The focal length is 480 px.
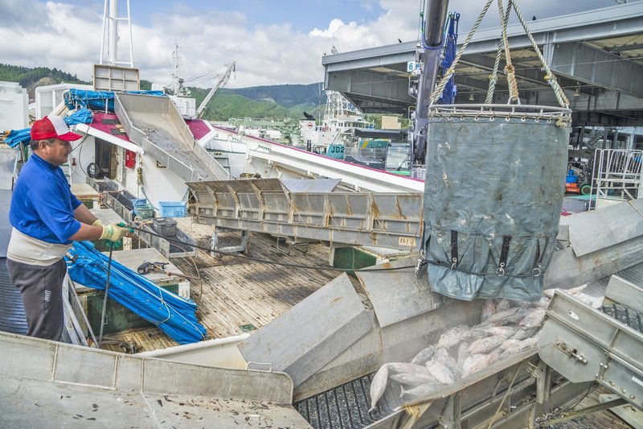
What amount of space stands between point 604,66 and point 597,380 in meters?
16.4

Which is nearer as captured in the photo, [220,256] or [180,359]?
[180,359]

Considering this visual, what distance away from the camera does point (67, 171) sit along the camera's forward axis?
16578 millimetres

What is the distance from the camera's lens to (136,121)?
1605 centimetres

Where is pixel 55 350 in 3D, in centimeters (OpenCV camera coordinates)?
(-181, 92, 325)

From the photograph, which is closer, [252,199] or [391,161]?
[252,199]

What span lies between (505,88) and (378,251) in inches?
726

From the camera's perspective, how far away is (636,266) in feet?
21.4

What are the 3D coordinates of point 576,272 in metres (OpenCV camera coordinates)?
(3.16, 0.72, 5.93)

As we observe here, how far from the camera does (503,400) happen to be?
4.04m

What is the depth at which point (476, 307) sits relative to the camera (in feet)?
17.8

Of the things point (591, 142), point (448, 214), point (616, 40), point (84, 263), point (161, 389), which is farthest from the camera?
point (591, 142)

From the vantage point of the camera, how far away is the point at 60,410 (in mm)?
2934

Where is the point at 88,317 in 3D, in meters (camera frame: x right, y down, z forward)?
(-3.51, 1.55, 7.20)

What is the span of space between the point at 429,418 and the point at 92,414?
2.47 meters

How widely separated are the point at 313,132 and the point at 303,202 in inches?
1658

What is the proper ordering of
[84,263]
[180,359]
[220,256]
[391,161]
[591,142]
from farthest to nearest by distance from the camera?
[591,142] > [391,161] > [220,256] > [84,263] > [180,359]

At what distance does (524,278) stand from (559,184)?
888 mm

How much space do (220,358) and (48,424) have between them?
2.99 meters

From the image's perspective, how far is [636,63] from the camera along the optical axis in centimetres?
1733

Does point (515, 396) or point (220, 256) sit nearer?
point (515, 396)

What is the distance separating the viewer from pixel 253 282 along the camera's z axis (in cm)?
1016

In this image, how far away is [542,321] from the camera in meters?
4.86
